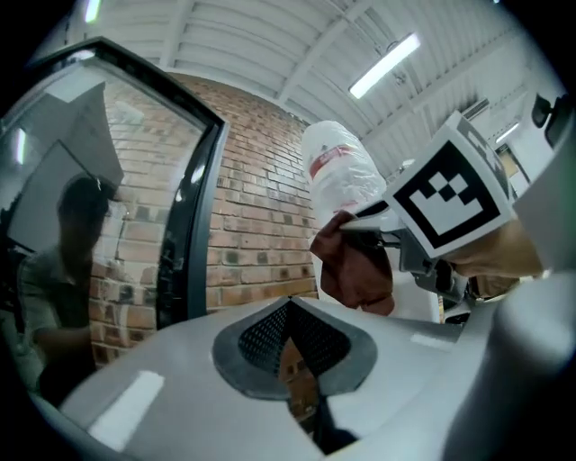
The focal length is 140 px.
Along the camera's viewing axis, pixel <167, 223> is 4.6 inches out.
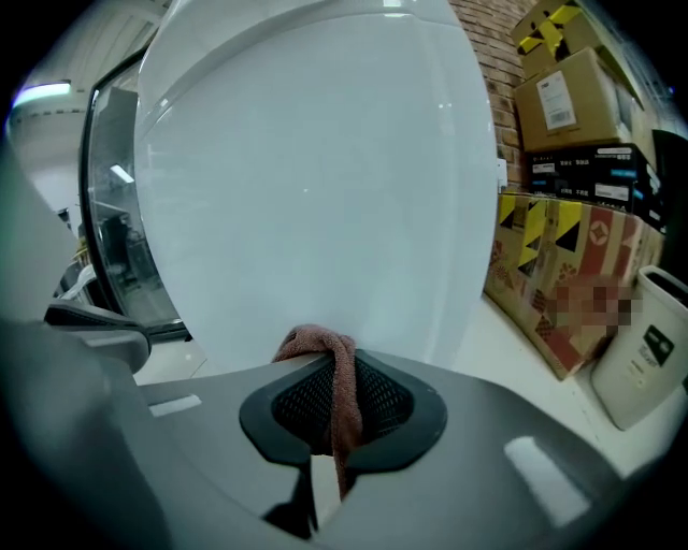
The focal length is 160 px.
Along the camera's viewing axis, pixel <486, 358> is 10.1 inches out.
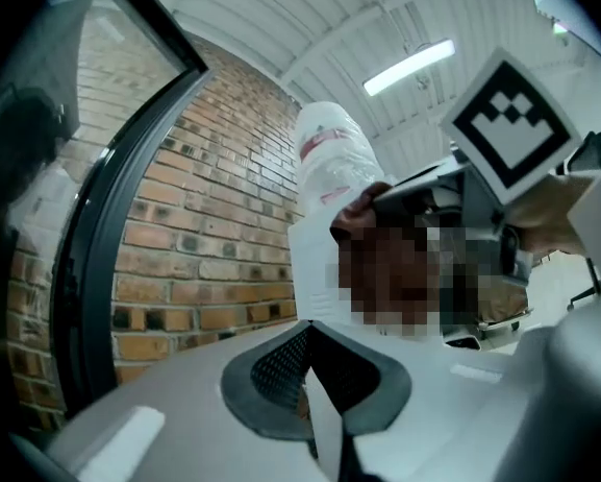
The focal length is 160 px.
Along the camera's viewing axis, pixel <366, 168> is 13.8 inches out.
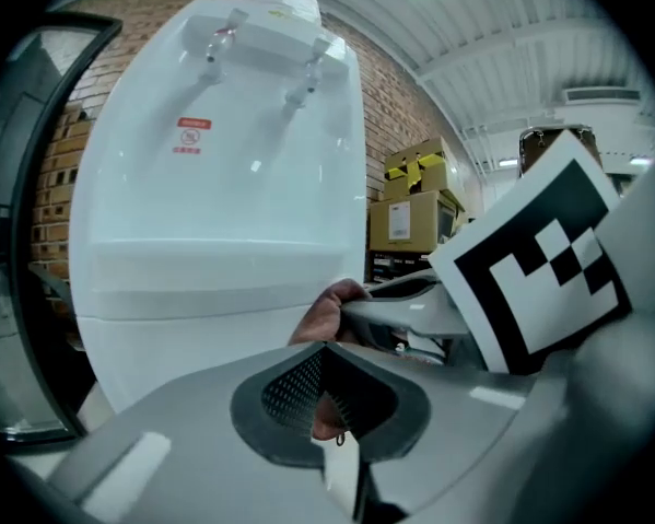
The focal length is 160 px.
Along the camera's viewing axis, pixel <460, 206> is 25.5 inches out.
